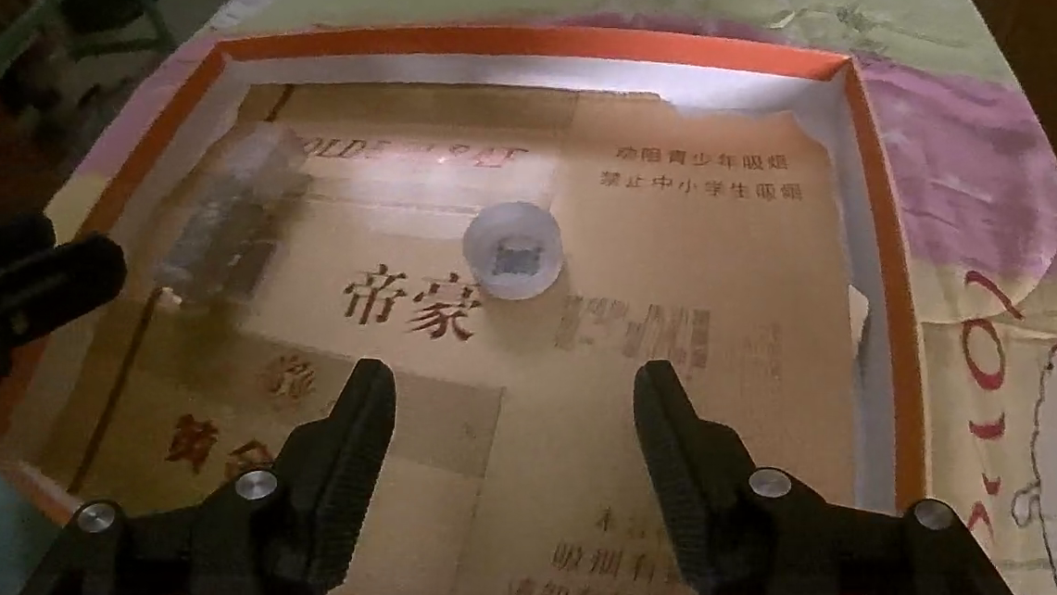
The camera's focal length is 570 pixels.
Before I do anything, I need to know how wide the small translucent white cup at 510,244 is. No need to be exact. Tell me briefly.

3cm

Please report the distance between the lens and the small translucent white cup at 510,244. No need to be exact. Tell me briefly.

Somewhere near 18cm.

